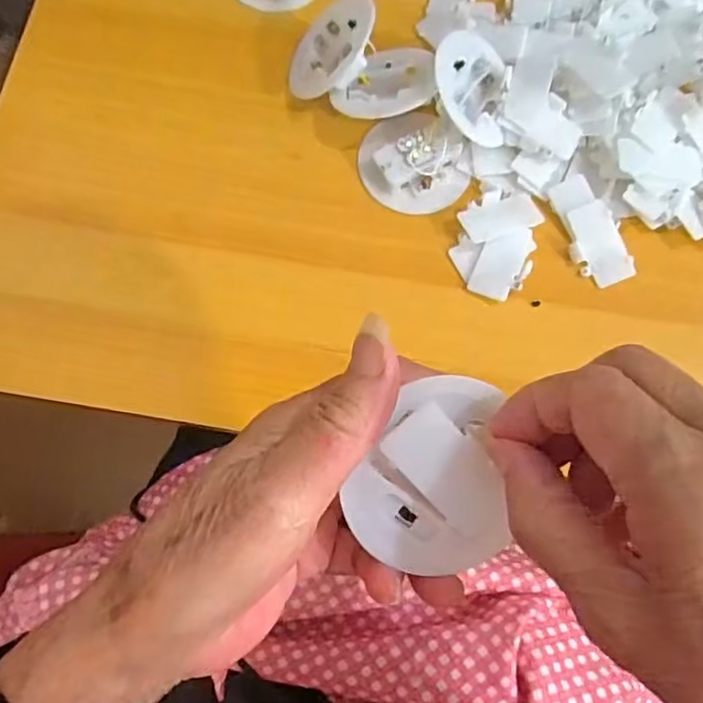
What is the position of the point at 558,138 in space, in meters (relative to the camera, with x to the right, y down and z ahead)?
(0.119, -0.123, 0.370)

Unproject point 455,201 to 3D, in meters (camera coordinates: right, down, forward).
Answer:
(0.061, -0.088, 0.377)

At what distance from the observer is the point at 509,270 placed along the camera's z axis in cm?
36.1

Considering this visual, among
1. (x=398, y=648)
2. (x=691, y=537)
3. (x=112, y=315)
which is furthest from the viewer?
(x=112, y=315)

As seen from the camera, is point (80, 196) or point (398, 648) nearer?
point (398, 648)

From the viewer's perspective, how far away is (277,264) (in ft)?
1.207

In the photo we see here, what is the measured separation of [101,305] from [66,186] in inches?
3.00

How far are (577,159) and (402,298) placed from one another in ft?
0.443

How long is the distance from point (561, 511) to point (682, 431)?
1.59 inches

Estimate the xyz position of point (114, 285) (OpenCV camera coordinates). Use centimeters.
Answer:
(-13.0, -3.7, 35.2)

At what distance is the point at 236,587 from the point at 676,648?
10.9 cm

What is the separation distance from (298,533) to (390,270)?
218mm

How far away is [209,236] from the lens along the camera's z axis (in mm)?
368

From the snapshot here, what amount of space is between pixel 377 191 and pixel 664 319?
179 mm

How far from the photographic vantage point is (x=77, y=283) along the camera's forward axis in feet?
1.140

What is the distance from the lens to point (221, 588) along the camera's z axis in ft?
0.558

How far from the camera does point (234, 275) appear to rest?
36.4 centimetres

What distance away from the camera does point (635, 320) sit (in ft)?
1.189

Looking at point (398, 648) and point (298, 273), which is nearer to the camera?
point (398, 648)

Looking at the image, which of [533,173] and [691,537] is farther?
[533,173]

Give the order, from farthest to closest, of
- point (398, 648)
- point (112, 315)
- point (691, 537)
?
point (112, 315) → point (398, 648) → point (691, 537)

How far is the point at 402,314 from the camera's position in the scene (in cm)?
35.9

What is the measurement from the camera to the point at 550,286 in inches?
14.31
